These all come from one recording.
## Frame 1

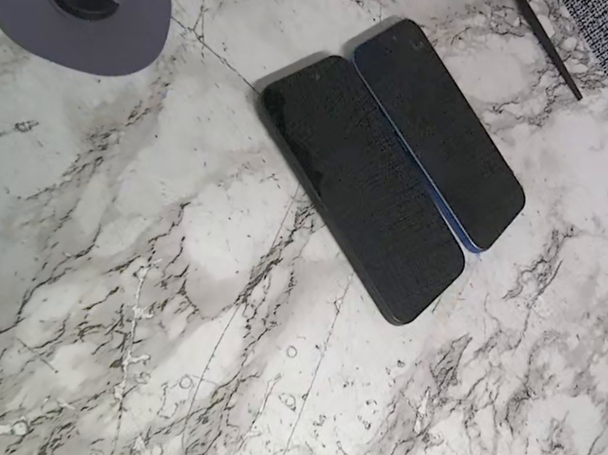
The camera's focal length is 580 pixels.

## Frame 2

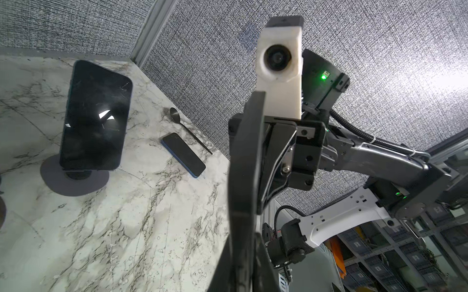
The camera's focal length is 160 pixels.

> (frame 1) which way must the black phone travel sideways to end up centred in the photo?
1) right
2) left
2
